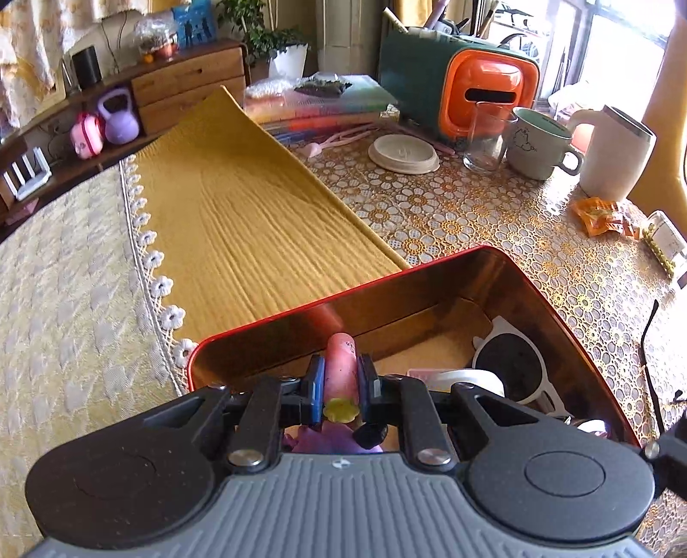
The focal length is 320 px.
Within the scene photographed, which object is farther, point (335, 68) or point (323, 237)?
point (335, 68)

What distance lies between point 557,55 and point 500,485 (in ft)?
8.598

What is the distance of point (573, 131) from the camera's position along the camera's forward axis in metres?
0.318

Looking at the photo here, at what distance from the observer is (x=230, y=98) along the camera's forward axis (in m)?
0.341

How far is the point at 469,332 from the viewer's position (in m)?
0.201

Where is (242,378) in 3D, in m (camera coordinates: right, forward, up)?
(-0.055, 0.170, -0.052)

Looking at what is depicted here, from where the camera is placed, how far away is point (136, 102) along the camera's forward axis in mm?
987

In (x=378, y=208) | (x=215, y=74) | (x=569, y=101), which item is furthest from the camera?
(x=569, y=101)

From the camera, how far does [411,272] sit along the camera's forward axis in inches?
6.26

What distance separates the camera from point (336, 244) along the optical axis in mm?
258

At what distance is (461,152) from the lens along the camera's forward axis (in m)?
0.358

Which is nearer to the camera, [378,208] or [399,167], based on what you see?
[378,208]

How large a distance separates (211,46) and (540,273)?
5.042 feet

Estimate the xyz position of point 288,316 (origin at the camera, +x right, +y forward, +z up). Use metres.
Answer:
(-0.023, 0.143, -0.014)

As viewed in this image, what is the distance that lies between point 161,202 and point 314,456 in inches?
12.75

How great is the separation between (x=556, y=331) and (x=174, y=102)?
1489mm

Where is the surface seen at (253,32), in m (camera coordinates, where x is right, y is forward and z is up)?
(-0.390, 1.066, 1.133)

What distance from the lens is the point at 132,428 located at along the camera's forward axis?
6.0 cm

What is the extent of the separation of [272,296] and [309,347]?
0.064m

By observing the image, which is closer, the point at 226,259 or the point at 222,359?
the point at 222,359

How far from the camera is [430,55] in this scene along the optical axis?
288mm

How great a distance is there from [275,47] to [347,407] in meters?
1.491

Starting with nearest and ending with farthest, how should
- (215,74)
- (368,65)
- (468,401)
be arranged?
(468,401)
(215,74)
(368,65)
